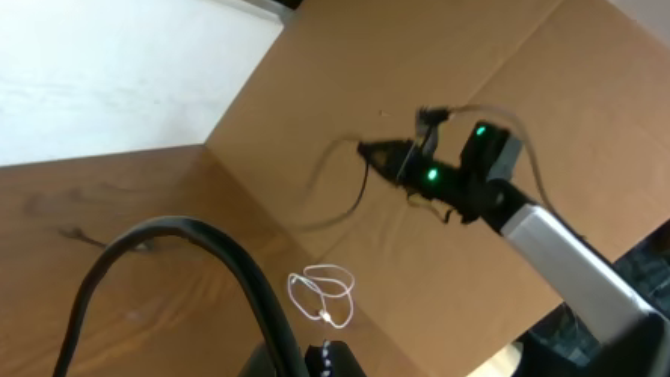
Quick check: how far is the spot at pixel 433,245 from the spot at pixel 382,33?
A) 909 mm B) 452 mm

B

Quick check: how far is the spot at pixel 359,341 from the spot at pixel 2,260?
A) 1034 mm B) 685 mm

B

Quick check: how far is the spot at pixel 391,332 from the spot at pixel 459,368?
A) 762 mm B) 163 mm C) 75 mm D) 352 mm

B

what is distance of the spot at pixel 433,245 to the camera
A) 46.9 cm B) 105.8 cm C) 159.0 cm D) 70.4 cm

B

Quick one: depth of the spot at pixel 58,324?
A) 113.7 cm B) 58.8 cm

B

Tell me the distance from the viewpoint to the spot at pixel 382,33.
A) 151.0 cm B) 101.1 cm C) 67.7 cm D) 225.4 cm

B

